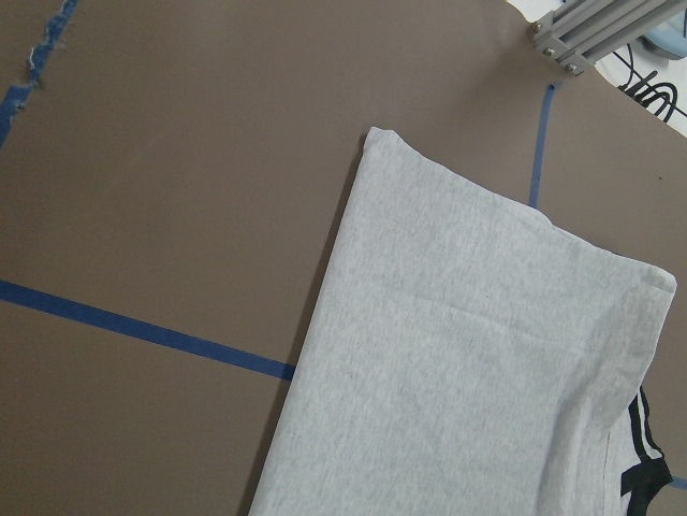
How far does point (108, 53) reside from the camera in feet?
1.042

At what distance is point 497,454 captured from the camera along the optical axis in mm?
393

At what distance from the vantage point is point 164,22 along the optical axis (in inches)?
13.32

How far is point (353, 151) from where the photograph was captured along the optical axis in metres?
0.387

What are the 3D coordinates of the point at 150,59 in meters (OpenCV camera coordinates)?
(-0.127, -0.133, 0.329)

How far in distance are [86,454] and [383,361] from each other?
196 mm

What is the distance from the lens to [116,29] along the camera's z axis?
32.2 cm

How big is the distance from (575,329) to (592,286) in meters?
0.050

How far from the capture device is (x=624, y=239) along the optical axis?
1.701 ft

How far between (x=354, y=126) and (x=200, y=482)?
272mm

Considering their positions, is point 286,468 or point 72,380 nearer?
point 72,380

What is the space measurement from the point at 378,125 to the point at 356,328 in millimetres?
165

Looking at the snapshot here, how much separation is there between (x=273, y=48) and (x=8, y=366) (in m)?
0.271

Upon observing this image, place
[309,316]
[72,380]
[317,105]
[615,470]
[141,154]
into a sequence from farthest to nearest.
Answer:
1. [615,470]
2. [317,105]
3. [309,316]
4. [141,154]
5. [72,380]

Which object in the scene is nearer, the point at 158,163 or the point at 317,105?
the point at 158,163

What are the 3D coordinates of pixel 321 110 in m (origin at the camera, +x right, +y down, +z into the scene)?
(-0.017, -0.115, 0.381)

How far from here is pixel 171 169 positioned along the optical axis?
12.66 inches

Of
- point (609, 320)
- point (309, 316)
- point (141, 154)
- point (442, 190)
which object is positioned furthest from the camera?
point (609, 320)

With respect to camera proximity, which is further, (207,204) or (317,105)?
(317,105)

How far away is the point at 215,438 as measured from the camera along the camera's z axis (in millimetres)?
304

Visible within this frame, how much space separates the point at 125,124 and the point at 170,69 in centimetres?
5.1

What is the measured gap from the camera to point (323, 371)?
1.122 feet

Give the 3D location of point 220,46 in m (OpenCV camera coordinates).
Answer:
(-0.087, -0.151, 0.353)
